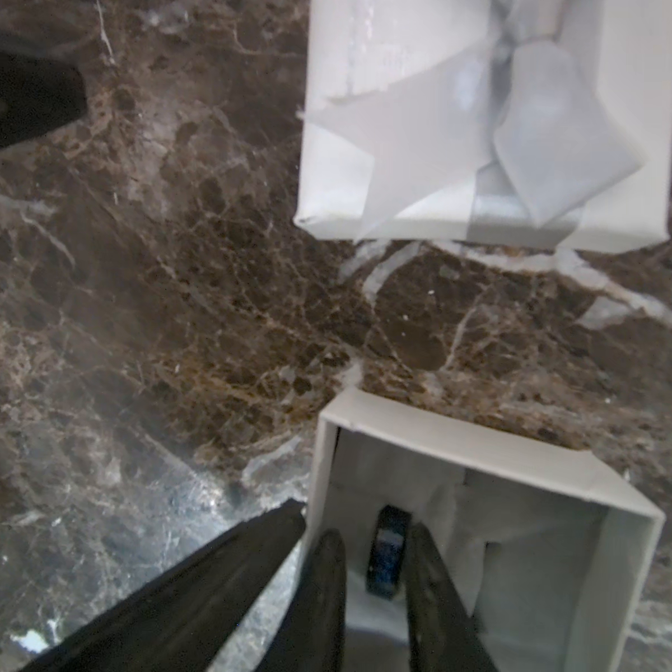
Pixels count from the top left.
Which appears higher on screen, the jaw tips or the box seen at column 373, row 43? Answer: the box seen at column 373, row 43
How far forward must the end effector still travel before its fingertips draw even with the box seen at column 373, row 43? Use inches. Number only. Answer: 1.0
